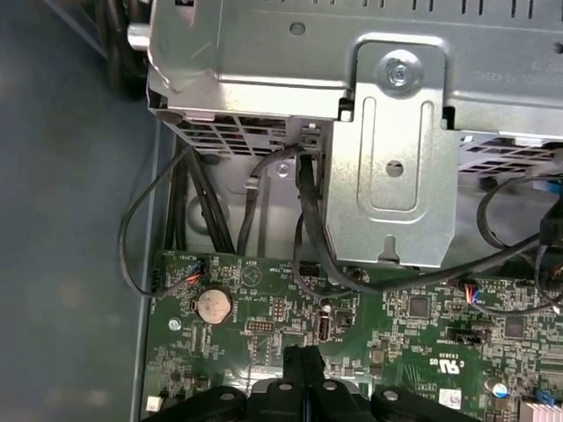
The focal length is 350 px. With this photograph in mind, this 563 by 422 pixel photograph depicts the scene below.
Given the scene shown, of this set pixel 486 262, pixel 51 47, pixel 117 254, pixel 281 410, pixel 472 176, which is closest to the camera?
pixel 281 410

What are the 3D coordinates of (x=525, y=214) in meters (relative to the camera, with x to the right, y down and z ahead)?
(0.160, 0.000, 0.224)

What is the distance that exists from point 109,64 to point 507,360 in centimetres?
26.1

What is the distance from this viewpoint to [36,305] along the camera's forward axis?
0.387ft

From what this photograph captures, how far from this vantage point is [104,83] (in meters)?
0.149

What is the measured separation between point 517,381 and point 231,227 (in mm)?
198

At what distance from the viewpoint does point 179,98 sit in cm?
13.5

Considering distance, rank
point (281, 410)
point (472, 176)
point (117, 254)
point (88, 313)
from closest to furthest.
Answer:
point (281, 410) → point (88, 313) → point (117, 254) → point (472, 176)

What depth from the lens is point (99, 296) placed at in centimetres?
15.9

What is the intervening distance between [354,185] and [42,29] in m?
0.116

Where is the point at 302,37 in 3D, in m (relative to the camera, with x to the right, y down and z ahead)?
(0.009, -0.068, 0.133)

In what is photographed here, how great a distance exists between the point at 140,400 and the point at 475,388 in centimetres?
20.2

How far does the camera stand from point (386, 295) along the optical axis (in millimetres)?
210

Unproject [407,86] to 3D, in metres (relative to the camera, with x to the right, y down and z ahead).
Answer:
(0.048, -0.049, 0.131)

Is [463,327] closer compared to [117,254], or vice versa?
[117,254]

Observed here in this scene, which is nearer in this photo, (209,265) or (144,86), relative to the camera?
(144,86)

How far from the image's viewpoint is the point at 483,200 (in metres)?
0.200

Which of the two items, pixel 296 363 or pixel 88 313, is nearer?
pixel 296 363

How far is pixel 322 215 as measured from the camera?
13.9cm

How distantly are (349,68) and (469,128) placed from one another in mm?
52

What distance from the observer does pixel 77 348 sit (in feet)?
0.474

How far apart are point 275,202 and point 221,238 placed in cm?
4.2

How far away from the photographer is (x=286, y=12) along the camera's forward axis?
134 mm
